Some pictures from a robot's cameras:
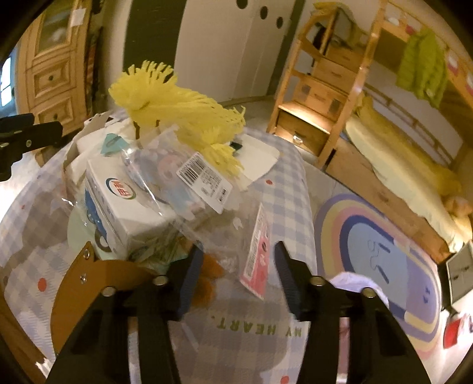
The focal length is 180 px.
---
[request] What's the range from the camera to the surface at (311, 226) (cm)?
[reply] 23.8 cm
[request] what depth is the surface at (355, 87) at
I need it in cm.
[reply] 74.2 cm
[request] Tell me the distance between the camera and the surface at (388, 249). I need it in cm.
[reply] 78.9 cm
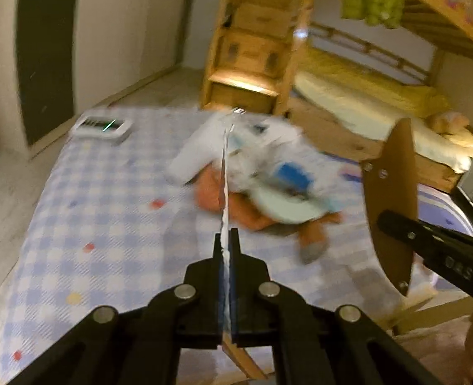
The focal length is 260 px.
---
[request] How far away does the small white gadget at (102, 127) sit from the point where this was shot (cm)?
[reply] 35.0 cm
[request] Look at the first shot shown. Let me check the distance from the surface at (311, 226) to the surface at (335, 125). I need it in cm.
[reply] 101.0 cm
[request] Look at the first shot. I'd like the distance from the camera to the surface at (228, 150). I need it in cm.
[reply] 20.5 cm
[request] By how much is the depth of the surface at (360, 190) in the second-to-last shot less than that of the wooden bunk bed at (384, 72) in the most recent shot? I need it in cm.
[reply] 128.2 cm
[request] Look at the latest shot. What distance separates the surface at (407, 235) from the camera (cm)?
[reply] 14.8 cm
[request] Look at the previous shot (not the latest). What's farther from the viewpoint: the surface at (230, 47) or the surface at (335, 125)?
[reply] the surface at (230, 47)
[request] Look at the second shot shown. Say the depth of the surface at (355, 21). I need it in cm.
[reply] 206.6 cm
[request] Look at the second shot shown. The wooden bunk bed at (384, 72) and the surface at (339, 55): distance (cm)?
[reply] 57.4 cm
